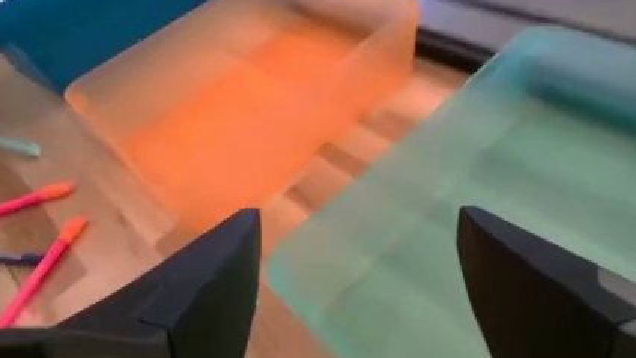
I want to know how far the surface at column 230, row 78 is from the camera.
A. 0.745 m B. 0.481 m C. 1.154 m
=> B. 0.481 m
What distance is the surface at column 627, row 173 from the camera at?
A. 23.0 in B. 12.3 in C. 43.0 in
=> B. 12.3 in
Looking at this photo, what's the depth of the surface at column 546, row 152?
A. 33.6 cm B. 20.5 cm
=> A. 33.6 cm
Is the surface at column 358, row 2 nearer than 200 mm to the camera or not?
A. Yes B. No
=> B. No
